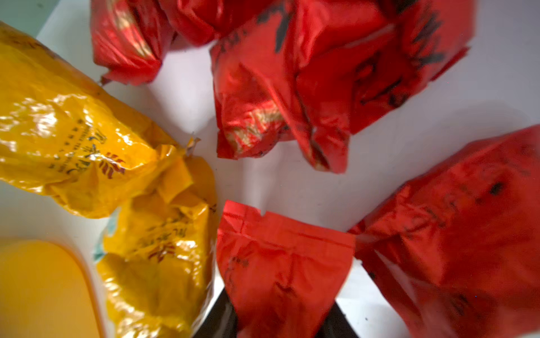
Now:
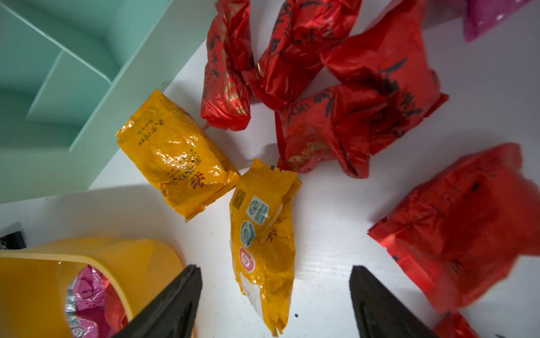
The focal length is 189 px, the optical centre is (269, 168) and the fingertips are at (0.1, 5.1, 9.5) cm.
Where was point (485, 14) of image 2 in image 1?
out of view
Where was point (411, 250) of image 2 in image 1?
[395, 271]
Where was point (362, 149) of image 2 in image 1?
[339, 123]
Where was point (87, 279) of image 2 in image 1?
out of view
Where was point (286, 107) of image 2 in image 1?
[218, 42]
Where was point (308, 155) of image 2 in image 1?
[256, 129]
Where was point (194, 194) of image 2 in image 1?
[112, 187]
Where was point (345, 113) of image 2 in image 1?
[315, 52]
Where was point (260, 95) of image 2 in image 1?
[175, 18]
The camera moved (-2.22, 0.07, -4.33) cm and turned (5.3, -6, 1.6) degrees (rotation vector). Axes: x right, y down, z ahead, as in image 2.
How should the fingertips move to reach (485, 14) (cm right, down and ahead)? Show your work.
Match in image 1: out of view, so can't triangulate
Estimated depth ≈ 10.0 cm
Right of the camera ≈ 11.4 cm
Down from the camera ≈ -7.6 cm
Offset = (right, down, depth) − fingertips = (11.4, -7.6, 10.0) − (0.1, 5.1, 9.5) = (11.3, -12.7, 0.5) cm
Is that point where the fingertips would close? no
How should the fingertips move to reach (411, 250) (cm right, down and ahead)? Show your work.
Match in image 1: (395, 271)
Lens distortion: small
With the camera's turn undone = (395, 271) rotated by (-5.3, 6, -1.6) degrees = (439, 301)
Disparity in y = 301 − 250 = 51 px
Pixels from centre = 301 − 168 = 133 px
Depth = (focal length × move down − pixels from centre × move ahead) / disparity = (189 × 0.07 − 133 × (-4.33)) / 51 = (13.23 − (-575.89)) / 51 = 589.12 / 51 = 11.6 cm
Right of the camera ≈ 8.7 cm
Down from the camera ≈ 4.7 cm
Offset = (right, down, depth) − fingertips = (8.7, 4.7, 11.6) − (0.1, 5.1, 9.5) = (8.6, -0.4, 2.1) cm
Is that point where the fingertips would close? no
